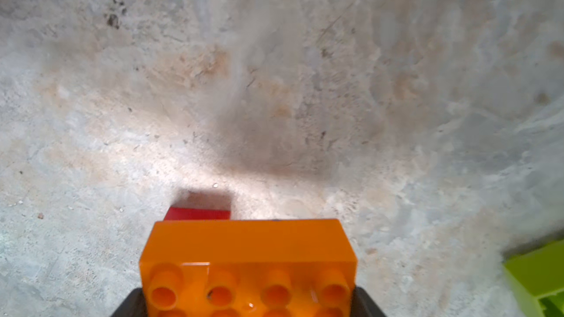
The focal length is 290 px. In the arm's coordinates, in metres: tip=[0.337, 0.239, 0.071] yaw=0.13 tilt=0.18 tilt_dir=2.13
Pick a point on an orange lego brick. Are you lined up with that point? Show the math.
Orange lego brick: pixel (239, 282)
Spot straight below the gripper: (244, 300)
Error right in the image ≈ -0.001 m
Error up in the image ≈ 0.012 m
Image right, in the arm's axes = (cos(yaw), sin(yaw)) = (cos(0.13), sin(0.13)) = (0.992, 0.130)
Image up, in the arm's axes = (-sin(yaw), cos(yaw)) = (-0.130, 0.992)
Move = error right * image right + error up * image up = -0.001 * (0.992, 0.130) + 0.012 * (-0.130, 0.992) = (-0.003, 0.012) m
New position = tip + move = (0.337, 0.239) + (-0.003, 0.012) = (0.334, 0.251) m
Length of the move = sqrt((-0.003)^2 + 0.012^2) = 0.012 m
Lined up (within 0.02 m)? 0.012 < 0.02, so yes
